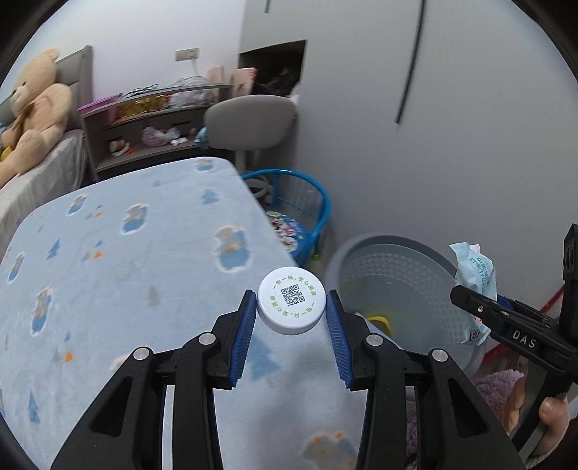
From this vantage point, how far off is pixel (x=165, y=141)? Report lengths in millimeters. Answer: 940
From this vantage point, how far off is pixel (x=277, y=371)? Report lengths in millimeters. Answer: 193
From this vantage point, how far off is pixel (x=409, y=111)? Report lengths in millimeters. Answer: 394
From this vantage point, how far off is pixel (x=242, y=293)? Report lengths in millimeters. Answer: 254
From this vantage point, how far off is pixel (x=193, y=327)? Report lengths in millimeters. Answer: 212
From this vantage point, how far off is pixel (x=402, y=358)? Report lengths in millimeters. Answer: 63
